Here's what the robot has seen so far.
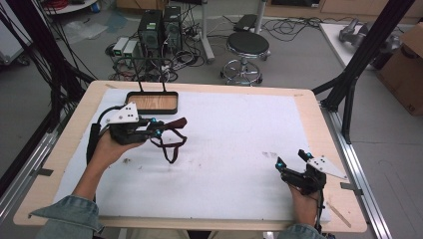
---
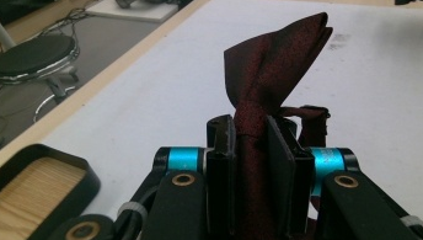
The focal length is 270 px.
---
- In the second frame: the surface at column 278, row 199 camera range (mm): 83
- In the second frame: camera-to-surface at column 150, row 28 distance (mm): 2086
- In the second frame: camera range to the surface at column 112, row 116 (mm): 357
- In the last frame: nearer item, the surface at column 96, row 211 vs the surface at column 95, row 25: surface at column 96, row 211
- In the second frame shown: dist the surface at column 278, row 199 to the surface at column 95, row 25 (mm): 2561
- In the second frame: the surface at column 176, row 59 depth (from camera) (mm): 435
